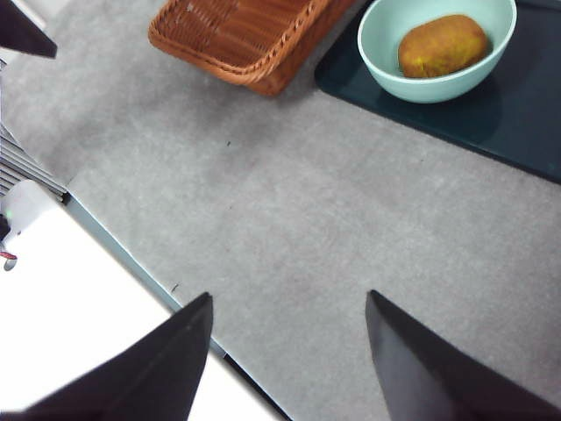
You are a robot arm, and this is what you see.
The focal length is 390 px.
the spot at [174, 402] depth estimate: 3.6 inches.
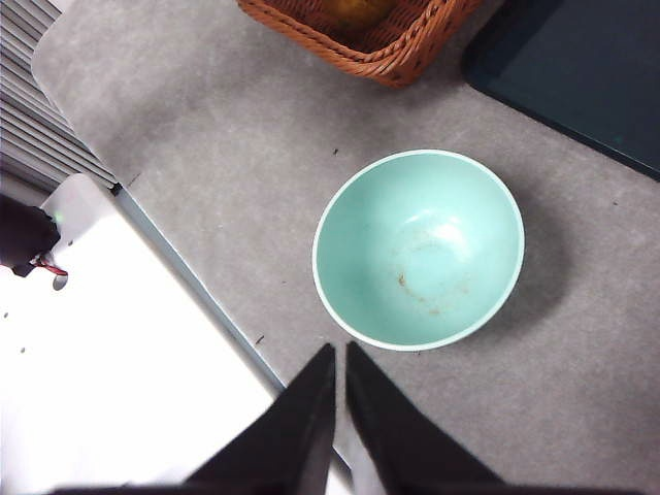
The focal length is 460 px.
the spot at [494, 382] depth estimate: 10.7 inches.
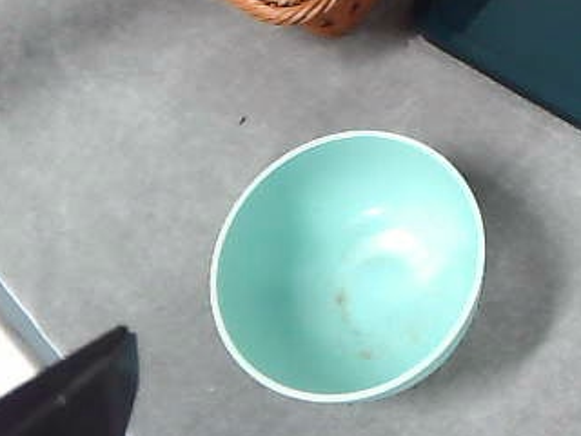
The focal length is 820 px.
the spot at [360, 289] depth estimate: 15.5 inches.
